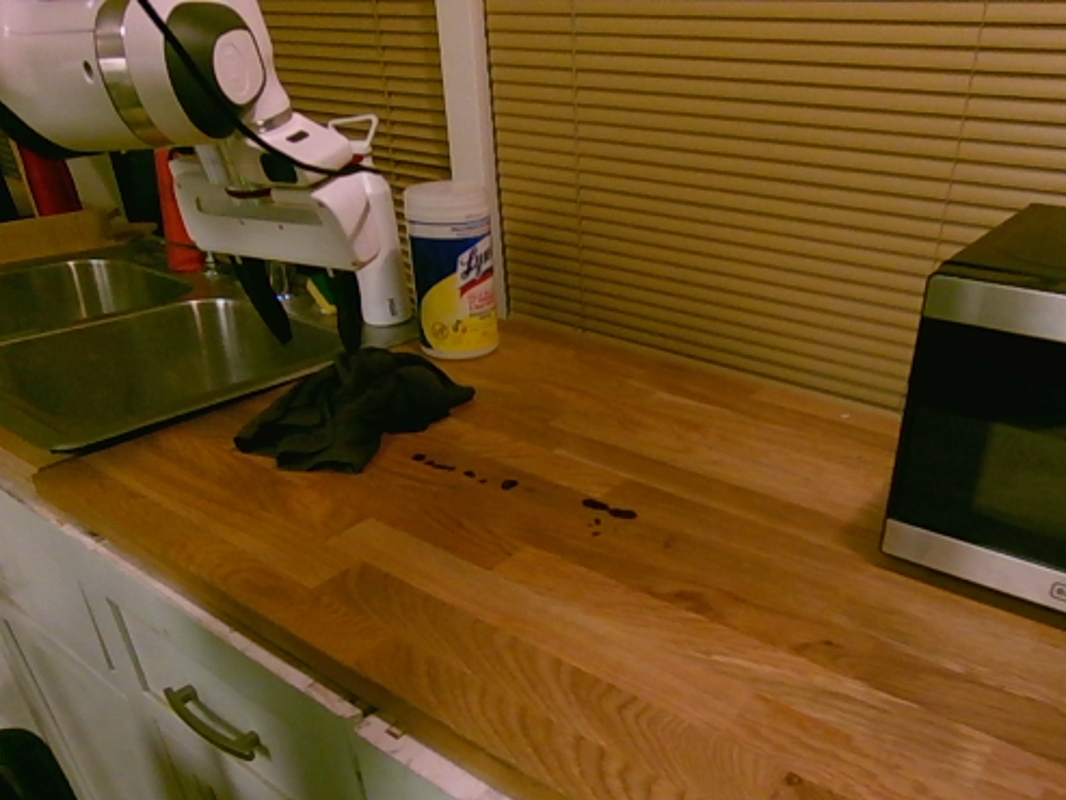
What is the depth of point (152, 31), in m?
0.559
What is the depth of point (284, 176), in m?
0.689
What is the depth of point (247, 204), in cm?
74.9
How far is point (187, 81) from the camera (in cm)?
57.2
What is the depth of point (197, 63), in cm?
57.3
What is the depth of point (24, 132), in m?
0.596
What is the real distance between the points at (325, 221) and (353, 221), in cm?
2.4
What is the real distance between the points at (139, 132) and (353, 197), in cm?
16.4
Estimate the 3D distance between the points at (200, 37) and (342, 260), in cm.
20.1
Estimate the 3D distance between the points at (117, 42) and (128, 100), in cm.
3.5
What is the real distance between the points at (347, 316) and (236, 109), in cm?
21.8
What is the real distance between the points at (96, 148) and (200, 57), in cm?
11.4
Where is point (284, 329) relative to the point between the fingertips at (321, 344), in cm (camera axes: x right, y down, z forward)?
-3.9, -1.6, 0.5
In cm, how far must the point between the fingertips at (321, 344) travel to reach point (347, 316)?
6.9
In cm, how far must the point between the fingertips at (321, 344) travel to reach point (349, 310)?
7.2
